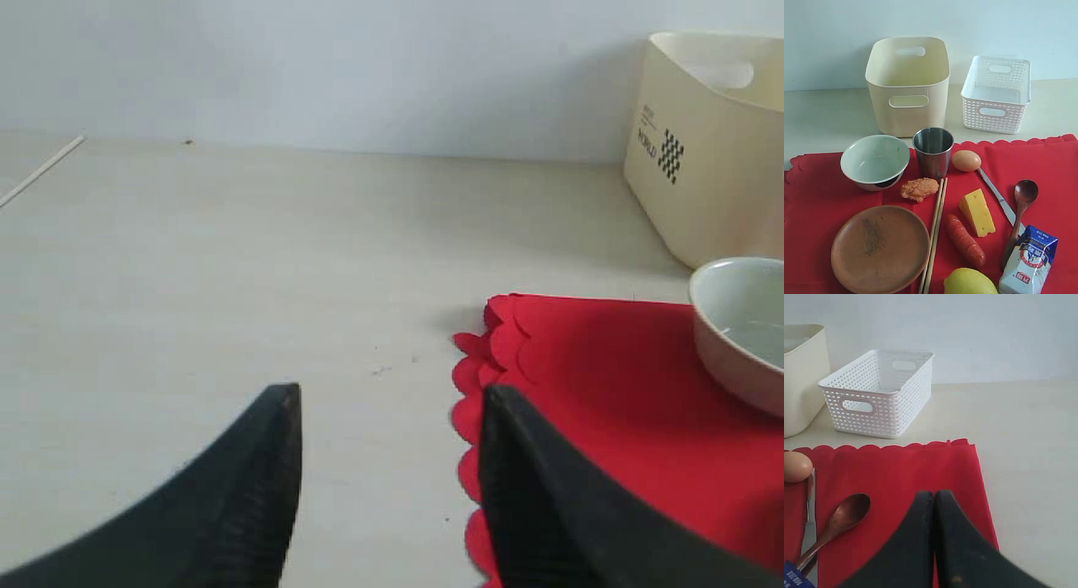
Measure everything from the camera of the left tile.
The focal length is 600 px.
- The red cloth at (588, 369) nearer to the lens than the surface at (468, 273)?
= Yes.
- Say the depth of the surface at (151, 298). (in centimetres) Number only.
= 41.7
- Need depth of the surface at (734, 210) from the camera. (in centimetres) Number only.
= 42.7
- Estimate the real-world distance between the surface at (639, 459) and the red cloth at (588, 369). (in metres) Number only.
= 0.064
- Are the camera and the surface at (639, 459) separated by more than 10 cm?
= Yes.
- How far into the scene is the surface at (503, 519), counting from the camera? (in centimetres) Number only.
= 10.0
